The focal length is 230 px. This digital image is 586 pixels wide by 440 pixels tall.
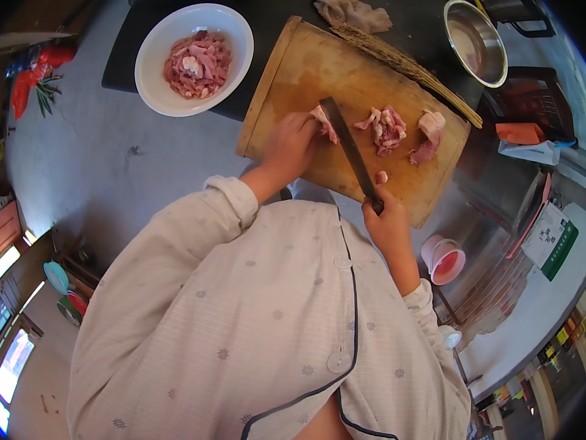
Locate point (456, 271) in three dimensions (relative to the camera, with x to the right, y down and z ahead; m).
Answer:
(1.306, 0.389, 1.407)

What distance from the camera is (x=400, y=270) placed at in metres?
0.311

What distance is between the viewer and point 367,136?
410 mm

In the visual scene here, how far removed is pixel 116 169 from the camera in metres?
1.207

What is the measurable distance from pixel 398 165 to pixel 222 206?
373mm

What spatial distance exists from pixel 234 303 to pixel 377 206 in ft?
0.889

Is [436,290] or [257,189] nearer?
[257,189]

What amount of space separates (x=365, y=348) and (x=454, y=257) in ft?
6.273

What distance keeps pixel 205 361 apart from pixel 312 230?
199 millimetres

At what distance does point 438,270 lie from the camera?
1478 millimetres

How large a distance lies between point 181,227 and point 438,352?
0.409 m

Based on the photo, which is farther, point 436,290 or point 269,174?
point 436,290

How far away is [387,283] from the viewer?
0.221 m

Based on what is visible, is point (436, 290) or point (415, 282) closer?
point (415, 282)

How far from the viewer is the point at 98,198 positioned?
1220mm

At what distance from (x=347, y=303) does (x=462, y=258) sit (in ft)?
5.836

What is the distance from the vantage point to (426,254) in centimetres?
160.7

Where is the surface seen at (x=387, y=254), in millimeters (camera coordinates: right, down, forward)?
(148, 52, 325)

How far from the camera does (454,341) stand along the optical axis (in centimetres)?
129.6

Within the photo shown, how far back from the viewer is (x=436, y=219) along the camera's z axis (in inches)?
61.46

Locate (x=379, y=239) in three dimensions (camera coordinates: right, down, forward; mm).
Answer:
(136, 29, 331)
